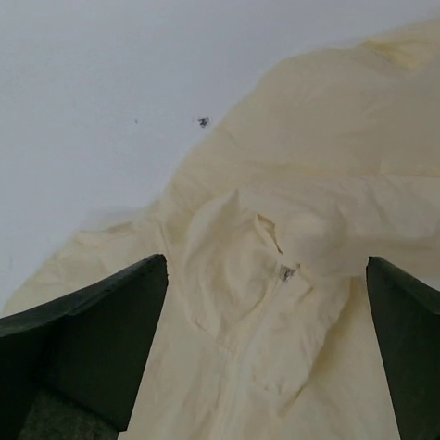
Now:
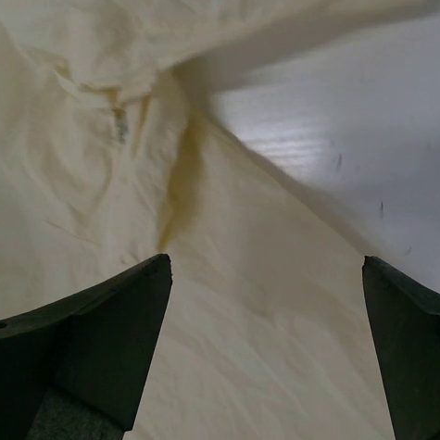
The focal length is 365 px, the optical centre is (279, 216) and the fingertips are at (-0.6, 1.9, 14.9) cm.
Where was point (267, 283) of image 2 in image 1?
out of view
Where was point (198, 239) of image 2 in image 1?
[333, 388]
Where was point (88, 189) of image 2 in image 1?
[240, 305]
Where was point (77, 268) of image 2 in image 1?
[206, 366]
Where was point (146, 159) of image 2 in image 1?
[316, 319]
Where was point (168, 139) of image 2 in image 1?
[336, 305]
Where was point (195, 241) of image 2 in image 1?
[330, 388]
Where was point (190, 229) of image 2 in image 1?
[327, 377]
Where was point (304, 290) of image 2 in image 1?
out of view
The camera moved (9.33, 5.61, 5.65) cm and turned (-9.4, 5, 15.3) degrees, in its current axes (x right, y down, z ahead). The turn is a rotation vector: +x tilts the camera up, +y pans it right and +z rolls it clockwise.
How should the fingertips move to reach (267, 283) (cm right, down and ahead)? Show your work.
Same point in image 1: out of view, so can't triangulate
Depth ≈ 23.1 cm
Right of the camera = (x - centre x) · depth / focal length = (267 - 279) · 23.1 / 365 = -0.8 cm
Down from the camera = (y - centre y) · depth / focal length = (283 - 216) · 23.1 / 365 = 4.2 cm
From the fingertips = (right, down, depth) - fingertips = (-0.8, 4.2, 23.1) - (-0.6, 1.9, 14.9) = (-0.2, 2.3, 8.2) cm
Between the fingers? no
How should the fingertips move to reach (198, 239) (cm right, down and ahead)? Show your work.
Same point in image 1: (333, 388)
Lens distortion: small
Corrected for the turn = (333, 388) rotated by (9.4, -5, -15.3) degrees = (332, 304)
Disparity in x = 332 - 198 = 134 px
Pixels from centre = 332 - 279 = 53 px
Depth = (focal length · move right - pixels from centre · move ahead) / disparity = (365 · 9.33 - 53 · 5.65) / 134 = (3405.45 - 299.45) / 134 = 3106 / 134 = 23.2 cm
Right of the camera = (x - centre x) · depth / focal length = (198 - 279) · 23.2 / 365 = -5.1 cm
Down from the camera = (y - centre y) · depth / focal length = (239 - 216) · 23.2 / 365 = 1.5 cm
From the fingertips = (right, down, depth) - fingertips = (-5.1, 1.5, 23.2) - (-0.6, 1.9, 14.9) = (-4.5, -0.4, 8.3) cm
Between the fingers? no
